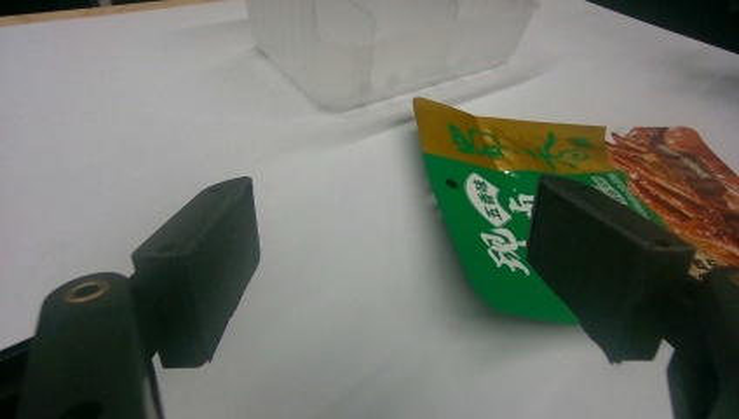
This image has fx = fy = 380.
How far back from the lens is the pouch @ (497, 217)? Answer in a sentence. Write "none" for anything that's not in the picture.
It's about 20.2 centimetres away.
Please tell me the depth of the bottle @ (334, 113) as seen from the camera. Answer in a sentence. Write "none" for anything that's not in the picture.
none
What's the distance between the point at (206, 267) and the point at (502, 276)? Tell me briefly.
roughly 13.2 centimetres
